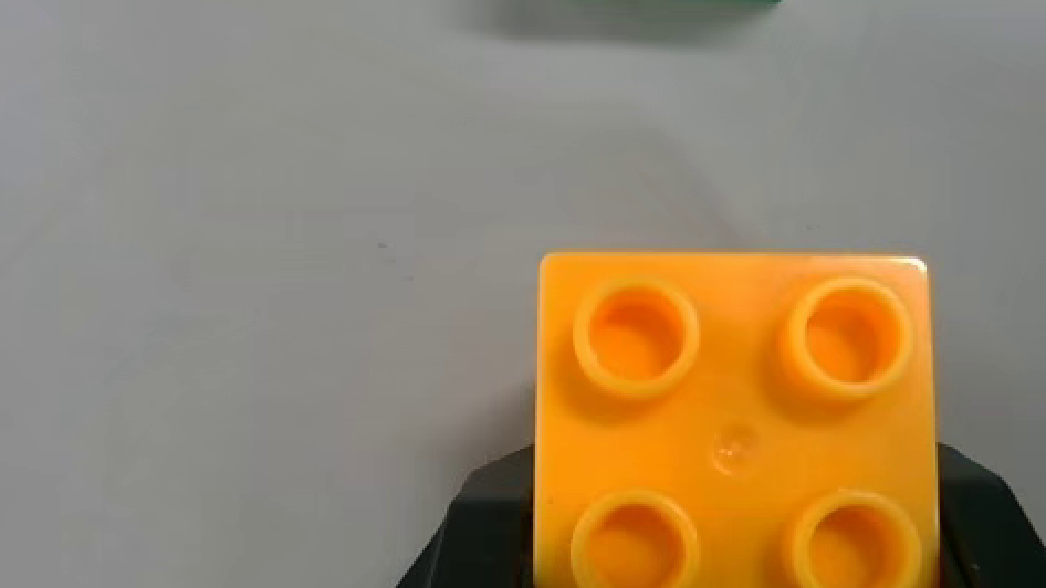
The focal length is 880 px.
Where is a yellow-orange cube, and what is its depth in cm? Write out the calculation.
Location: (737, 491)
Edges: (536, 451), (934, 455)
Size in the image = sqrt((934 - 536)**2 + (455 - 451)**2) = 398 px
Physical size ~ 3.3 cm
Depth = focal length * physical size / size in the image = 880 * 3.3 / 398 = 7.3 cm
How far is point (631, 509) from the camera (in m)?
0.07
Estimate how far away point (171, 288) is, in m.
0.10
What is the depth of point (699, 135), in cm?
11.2
